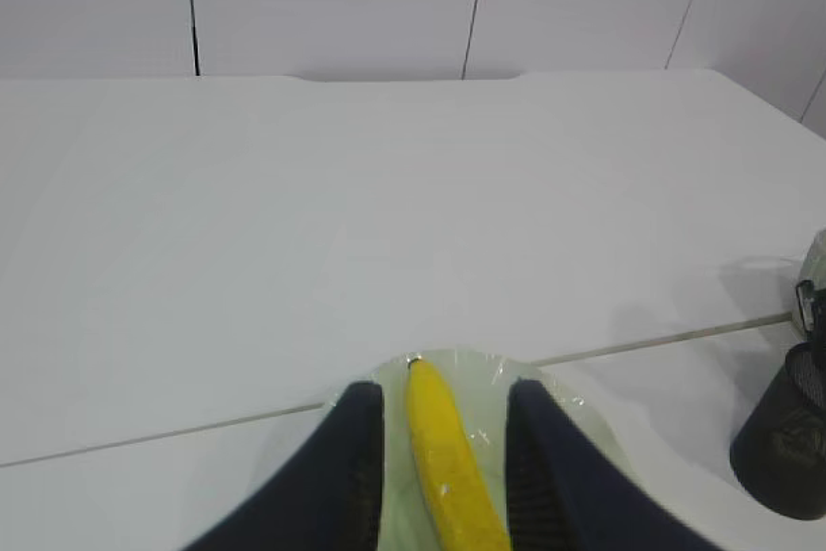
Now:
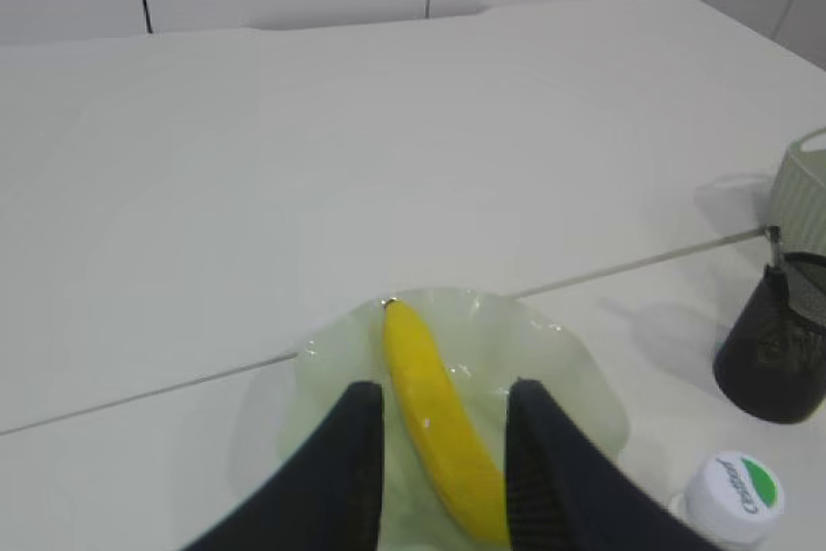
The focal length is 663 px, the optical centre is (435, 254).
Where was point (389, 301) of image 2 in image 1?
[413, 359]
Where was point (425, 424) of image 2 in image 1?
[443, 491]
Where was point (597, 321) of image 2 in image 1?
[617, 396]
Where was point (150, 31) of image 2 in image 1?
[197, 74]
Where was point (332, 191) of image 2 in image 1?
[362, 243]
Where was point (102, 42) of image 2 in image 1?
[151, 80]
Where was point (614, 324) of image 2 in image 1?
[634, 400]
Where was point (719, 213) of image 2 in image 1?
[743, 294]
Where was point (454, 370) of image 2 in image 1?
[473, 436]
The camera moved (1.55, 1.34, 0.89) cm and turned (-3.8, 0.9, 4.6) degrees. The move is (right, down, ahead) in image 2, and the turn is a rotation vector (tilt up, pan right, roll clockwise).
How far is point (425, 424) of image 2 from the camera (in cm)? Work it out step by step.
Same point in image 1: (443, 491)
Lens distortion: small
With the camera's turn undone = (443, 491) rotated by (3.8, -0.9, -4.6) degrees = (449, 442)
Shift in x = 449 − 425 = 24 px
Pixels from centre = 449 − 435 = 14 px
Depth = (focal length × move right − pixels from centre × move ahead) / shift = (663 × 1.55 − 14 × 0.89) / 24 = (1027.65 − 12.46) / 24 = 1015.19 / 24 = 42.3 cm
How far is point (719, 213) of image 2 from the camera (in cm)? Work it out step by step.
Same point in image 1: (743, 294)
Lens distortion: small
With the camera's turn undone = (743, 294) rotated by (3.8, -0.9, -4.6) degrees = (731, 226)
Shift in y = 226 − 213 = 13 px
Pixels from centre = 226 − 254 = -28 px
Depth = (focal length × move down − pixels from centre × move ahead) / shift = (663 × 1.34 − (-28) × 0.89) / 13 = (888.42 − (-24.92)) / 13 = 913.34 / 13 = 70.3 cm
